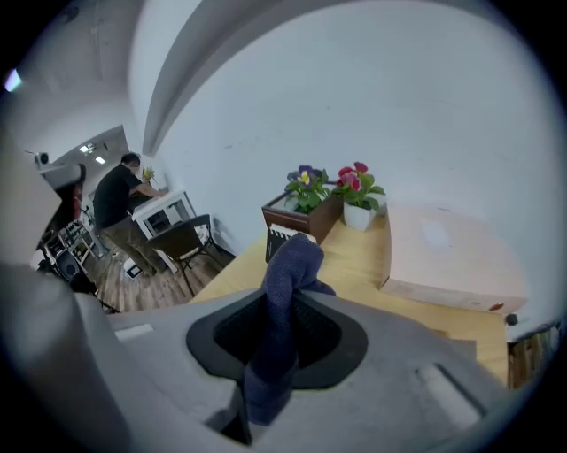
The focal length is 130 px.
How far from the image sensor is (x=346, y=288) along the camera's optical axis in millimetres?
205

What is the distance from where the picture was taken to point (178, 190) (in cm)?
121.5

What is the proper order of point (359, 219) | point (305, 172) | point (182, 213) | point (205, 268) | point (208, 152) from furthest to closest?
point (182, 213) → point (205, 268) → point (208, 152) → point (359, 219) → point (305, 172)

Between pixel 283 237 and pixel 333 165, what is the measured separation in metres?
0.259

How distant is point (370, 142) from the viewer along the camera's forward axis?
25.8 cm

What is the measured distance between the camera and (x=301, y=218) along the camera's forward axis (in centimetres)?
24.4

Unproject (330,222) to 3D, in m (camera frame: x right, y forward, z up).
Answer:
(0.120, 0.317, 0.003)

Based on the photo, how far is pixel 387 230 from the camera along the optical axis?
24.1 centimetres

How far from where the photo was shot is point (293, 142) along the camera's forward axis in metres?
0.374

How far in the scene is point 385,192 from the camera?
297mm

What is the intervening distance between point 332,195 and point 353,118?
0.204 m

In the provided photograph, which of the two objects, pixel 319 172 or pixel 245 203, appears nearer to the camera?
pixel 319 172

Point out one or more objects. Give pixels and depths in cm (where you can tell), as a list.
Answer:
- box (452, 251)
- blue cloth (297, 257): 10.2 cm

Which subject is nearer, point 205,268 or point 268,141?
point 268,141

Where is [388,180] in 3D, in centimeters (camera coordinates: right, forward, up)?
(27.3, 27.9, 11.2)

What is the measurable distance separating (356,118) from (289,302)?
390mm

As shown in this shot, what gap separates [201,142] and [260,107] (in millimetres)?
494

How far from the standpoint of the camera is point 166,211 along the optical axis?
2143 millimetres
